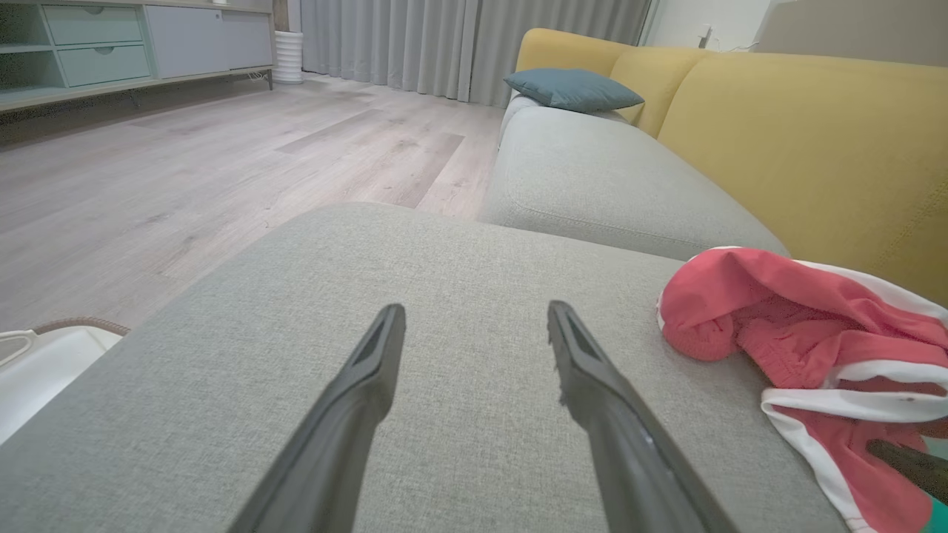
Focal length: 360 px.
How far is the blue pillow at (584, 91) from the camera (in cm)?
167.1
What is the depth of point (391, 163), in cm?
167.2
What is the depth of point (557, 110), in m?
1.38
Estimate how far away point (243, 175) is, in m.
1.32
